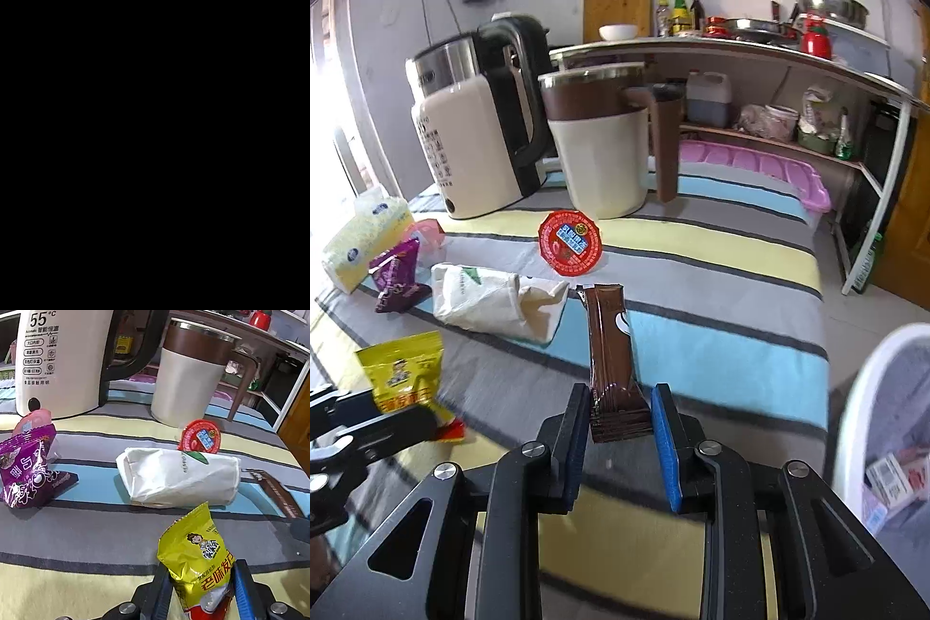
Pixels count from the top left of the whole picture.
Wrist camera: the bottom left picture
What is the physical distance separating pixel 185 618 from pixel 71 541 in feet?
0.290

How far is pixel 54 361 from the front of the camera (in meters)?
0.222

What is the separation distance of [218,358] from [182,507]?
0.176 metres

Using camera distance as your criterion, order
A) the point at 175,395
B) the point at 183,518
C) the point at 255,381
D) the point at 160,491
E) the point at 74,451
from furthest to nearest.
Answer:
the point at 255,381 > the point at 175,395 > the point at 74,451 > the point at 160,491 > the point at 183,518

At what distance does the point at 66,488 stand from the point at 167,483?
8.4 cm

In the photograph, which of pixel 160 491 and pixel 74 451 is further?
pixel 74 451

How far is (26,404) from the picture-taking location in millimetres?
250

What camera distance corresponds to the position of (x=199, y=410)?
282 mm

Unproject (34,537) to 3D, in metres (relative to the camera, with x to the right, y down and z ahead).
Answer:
(-0.087, 0.045, 0.134)

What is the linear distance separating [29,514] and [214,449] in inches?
7.33

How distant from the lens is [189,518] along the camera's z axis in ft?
0.363

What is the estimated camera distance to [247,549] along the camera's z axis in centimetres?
15.2

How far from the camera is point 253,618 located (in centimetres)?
5.9

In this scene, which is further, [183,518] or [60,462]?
[60,462]

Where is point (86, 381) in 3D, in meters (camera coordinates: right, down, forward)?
(-0.091, -0.108, 0.263)

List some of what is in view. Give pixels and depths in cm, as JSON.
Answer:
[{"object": "yellow snack packet", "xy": [198, 562], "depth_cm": 9.3}, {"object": "white paper bag", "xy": [181, 475], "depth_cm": 15.4}, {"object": "white kettle", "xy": [69, 338], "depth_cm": 21.3}, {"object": "red round lid", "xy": [201, 435], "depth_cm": 22.1}, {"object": "brown handle", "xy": [246, 383], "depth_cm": 24.6}, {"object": "purple packet", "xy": [26, 472], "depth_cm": 14.3}]

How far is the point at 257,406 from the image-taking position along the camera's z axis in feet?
4.027

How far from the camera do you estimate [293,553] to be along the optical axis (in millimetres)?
152
